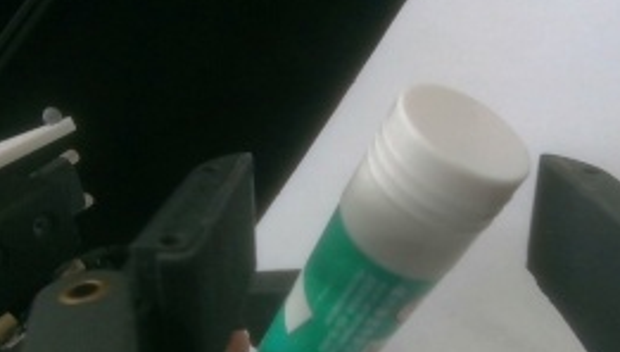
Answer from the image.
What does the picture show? A green and white tube, likely a glue stick, sits between the dark jaws of a gripper, with a white surface and a black area behind it.
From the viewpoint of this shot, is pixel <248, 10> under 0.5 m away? No
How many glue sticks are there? Just one.
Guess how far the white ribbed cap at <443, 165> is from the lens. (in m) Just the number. 0.086
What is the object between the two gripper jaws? It is a green tube with a white cap, which looks like a glue stick.
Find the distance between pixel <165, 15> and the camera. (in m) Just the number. 1.110
